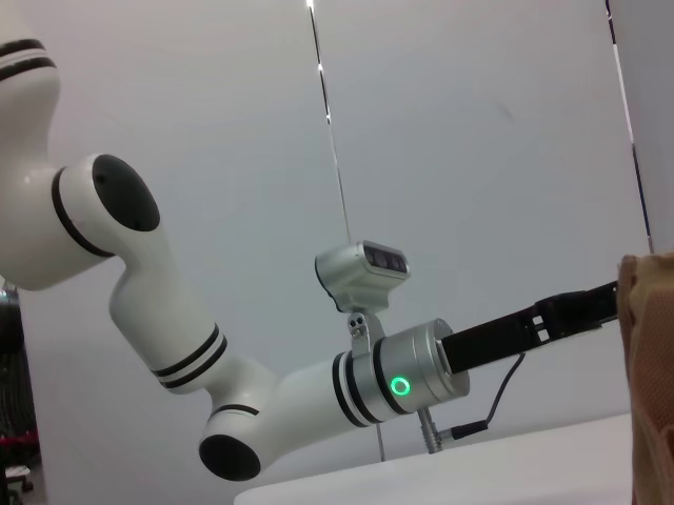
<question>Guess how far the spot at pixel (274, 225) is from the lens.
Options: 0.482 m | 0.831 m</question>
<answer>0.831 m</answer>
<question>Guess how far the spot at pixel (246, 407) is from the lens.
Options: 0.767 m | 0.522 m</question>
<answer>0.522 m</answer>
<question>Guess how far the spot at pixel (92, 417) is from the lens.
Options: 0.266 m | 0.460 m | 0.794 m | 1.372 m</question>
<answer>0.794 m</answer>
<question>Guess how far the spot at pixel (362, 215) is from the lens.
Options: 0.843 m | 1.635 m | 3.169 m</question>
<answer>0.843 m</answer>
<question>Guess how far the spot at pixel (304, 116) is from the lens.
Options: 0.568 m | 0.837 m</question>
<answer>0.837 m</answer>
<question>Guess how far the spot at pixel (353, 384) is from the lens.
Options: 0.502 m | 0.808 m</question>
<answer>0.502 m</answer>
